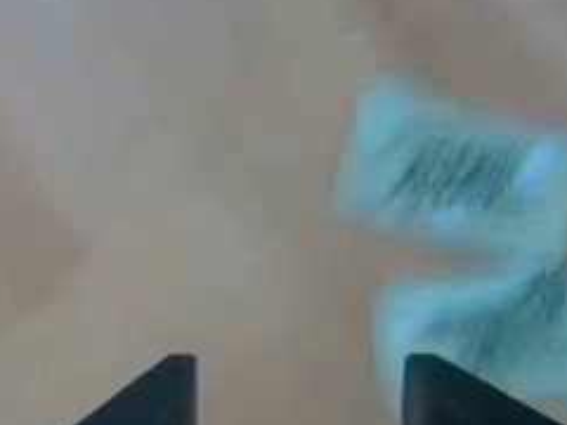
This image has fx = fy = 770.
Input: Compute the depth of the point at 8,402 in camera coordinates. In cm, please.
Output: 18.6
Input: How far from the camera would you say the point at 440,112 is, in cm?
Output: 20.2
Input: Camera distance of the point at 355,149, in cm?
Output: 20.0
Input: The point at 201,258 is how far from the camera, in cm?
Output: 19.4
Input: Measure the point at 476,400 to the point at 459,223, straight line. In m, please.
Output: 0.108
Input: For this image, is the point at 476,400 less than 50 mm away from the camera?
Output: no
